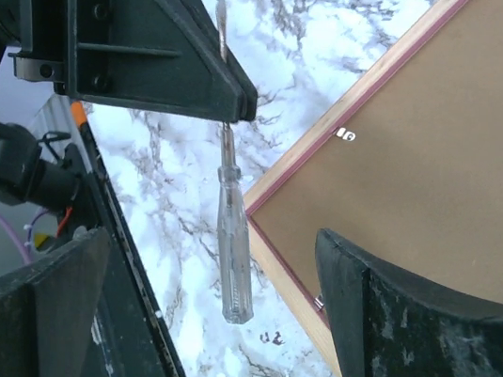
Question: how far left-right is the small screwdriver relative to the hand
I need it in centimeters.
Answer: 0.9 right

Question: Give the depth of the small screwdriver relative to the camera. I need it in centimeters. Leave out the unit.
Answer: 15.4

